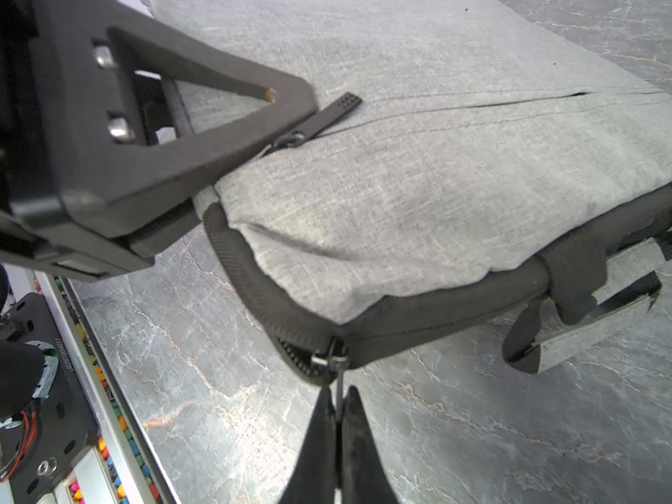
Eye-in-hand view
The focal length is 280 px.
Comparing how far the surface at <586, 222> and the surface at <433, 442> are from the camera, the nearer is the surface at <586, 222>.
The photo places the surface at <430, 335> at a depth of 3.5 inches.
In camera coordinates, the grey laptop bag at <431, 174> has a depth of 4.2 inches.
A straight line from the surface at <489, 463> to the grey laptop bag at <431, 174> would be 7.5 inches long.
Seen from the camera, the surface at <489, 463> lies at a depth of 7.5 inches.
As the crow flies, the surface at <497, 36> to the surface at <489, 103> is 3.6 inches.
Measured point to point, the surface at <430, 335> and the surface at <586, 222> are 3.8 inches apart.
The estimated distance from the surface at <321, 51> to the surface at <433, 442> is 9.4 inches.
